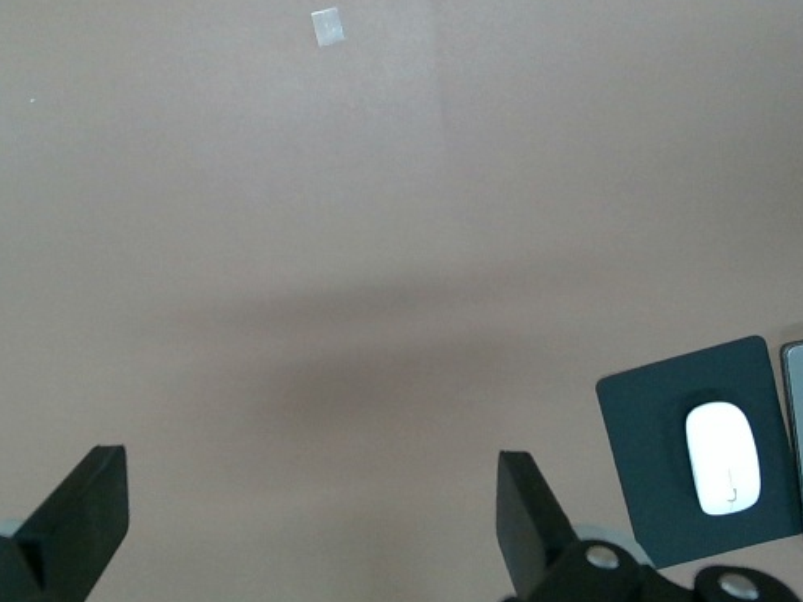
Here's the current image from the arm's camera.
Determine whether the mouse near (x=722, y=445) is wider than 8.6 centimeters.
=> no
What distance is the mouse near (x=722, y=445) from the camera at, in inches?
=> 22.6
